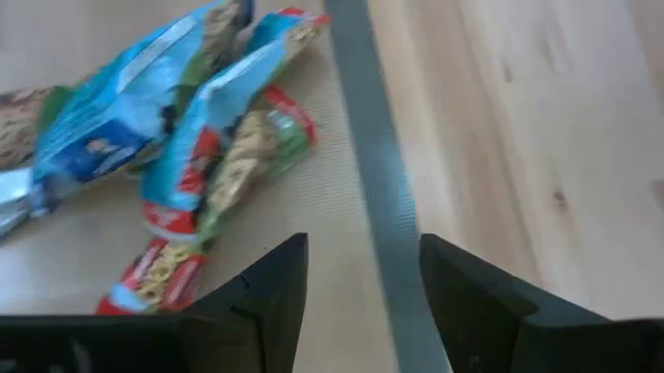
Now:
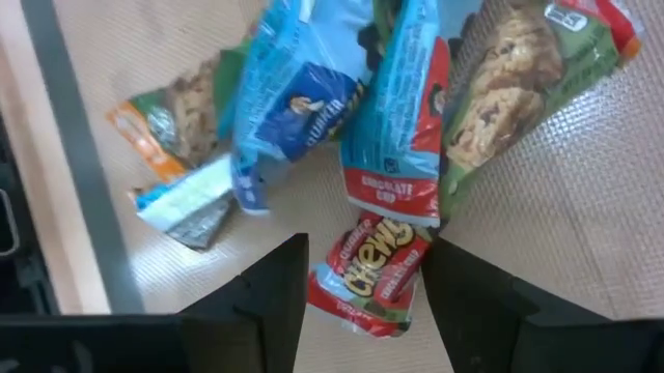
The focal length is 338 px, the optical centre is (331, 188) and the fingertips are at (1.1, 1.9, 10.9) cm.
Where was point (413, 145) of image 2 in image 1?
[180, 188]
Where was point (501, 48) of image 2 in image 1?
[245, 133]
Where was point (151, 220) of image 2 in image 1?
out of view
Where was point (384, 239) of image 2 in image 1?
[167, 260]
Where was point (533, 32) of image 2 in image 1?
[264, 125]
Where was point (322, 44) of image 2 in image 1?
[128, 109]
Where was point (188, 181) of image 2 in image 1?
out of view
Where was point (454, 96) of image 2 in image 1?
[217, 161]
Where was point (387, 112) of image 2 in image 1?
[171, 164]
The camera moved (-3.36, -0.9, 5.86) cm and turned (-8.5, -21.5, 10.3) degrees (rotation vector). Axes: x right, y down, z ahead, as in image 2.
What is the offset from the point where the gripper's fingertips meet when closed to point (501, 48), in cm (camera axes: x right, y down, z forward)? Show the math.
Match in image 1: (245, 133)
Lens distortion: small
With the camera's turn undone = (245, 133) rotated by (8.5, 21.5, -10.3) degrees = (360, 87)
Shift in x = 360 - 501 = -141 px
Pixels from centre = 360 - 331 = 29 px
Depth = (focal length * move right - pixels from centre * move ahead) / shift = (338 * (-3.36) - 29 * 5.86) / (-141) = (-1135.68 - 169.94) / (-141) = -1305.62 / (-141) = 9.3 cm
Right of the camera = (x - centre x) * depth / focal length = (501 - 331) * 9.3 / 338 = 4.7 cm
Down from the camera = (y - centre y) * depth / focal length = (48 - 188) * 9.3 / 338 = -3.9 cm
From the fingertips = (right, down, depth) - fingertips = (4.7, -3.9, 9.3) - (1.1, 1.9, 10.9) = (3.6, -5.8, -1.6) cm
Between the fingers? no
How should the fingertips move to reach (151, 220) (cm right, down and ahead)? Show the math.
Match in image 1: out of view, so can't triangulate
Depth by eye ≈ 14.9 cm
Right of the camera = (x - centre x) * depth / focal length = (151 - 331) * 14.9 / 338 = -7.9 cm
Down from the camera = (y - centre y) * depth / focal length = (220 - 188) * 14.9 / 338 = 1.4 cm
From the fingertips = (right, down, depth) - fingertips = (-7.9, 1.4, 14.9) - (1.1, 1.9, 10.9) = (-9.0, -0.5, 4.0) cm
Between the fingers? no
